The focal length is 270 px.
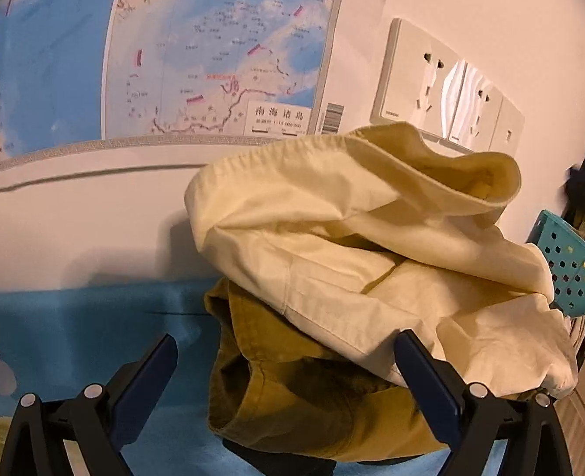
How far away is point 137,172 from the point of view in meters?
0.093

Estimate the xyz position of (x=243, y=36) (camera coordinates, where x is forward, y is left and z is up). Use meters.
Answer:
(0.078, 0.017, 0.076)

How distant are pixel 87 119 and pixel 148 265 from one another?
7.5 centimetres

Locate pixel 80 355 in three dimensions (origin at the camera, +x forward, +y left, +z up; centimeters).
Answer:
(11.8, 13.6, -7.2)

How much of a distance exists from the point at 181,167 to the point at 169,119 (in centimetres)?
2.1

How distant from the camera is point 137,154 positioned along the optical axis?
0.089m

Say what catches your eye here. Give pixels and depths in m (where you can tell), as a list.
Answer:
- olive garment [297, 391]
- cream garment [371, 264]
- blue bedsheet [65, 321]
- teal perforated basket [572, 269]
- map [153, 54]: 0.070 m

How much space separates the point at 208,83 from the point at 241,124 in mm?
22

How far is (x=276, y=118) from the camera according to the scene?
0.332 ft

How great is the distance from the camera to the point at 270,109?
0.323 feet

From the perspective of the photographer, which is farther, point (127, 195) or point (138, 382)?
point (127, 195)

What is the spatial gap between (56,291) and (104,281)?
35mm

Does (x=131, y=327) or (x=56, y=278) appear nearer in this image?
(x=56, y=278)

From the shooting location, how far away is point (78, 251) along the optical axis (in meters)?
0.099

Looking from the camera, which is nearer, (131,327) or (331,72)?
(331,72)

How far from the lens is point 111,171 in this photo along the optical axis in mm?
88

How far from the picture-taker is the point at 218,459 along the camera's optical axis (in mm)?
117

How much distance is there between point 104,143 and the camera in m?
0.081
